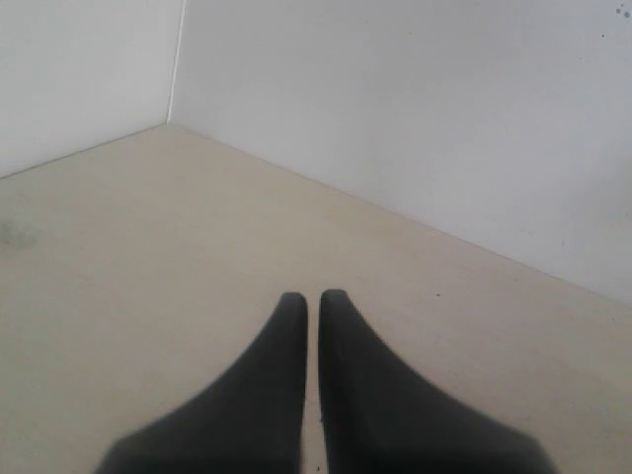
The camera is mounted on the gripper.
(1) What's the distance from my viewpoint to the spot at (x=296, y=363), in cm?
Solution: 8 centimeters
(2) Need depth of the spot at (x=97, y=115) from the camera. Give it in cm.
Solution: 61 centimeters
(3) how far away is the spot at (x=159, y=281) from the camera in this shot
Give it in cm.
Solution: 42 centimeters
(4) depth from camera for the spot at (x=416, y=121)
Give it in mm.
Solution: 628 millimeters
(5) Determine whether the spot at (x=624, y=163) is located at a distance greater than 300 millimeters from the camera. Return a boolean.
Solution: True
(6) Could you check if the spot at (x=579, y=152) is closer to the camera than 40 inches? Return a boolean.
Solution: True
